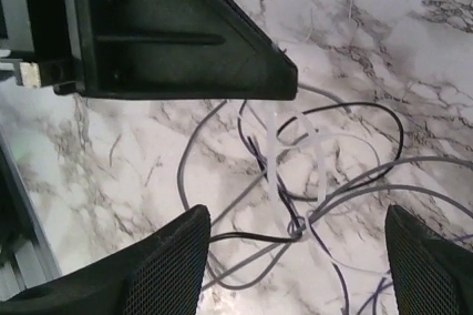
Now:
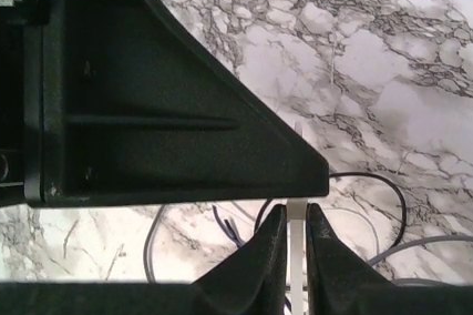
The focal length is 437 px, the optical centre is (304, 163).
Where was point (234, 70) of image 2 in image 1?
[260, 2]
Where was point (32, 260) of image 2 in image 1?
[83, 167]
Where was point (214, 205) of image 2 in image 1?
[239, 123]
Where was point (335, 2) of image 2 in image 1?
out of view
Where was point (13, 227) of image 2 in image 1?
[66, 139]
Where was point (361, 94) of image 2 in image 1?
[375, 29]
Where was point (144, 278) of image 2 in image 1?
[176, 185]
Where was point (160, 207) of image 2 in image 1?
[191, 125]
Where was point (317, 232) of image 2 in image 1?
on the gripper
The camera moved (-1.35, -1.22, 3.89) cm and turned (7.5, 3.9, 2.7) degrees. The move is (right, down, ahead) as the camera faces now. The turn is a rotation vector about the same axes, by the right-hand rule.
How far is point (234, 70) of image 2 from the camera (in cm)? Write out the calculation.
In image 1: (260, 2)
Lens distortion: small
Without the rotation = (260, 2) rotated by (-7.5, -3.9, -2.7) degrees = (226, 66)
Parallax in x = 226 - 234 = -8 px, too small to triangulate
Estimated depth ≈ 36.9 cm
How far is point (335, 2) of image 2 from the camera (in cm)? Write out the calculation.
In image 1: out of view, so can't triangulate
Estimated depth ≈ 36.6 cm
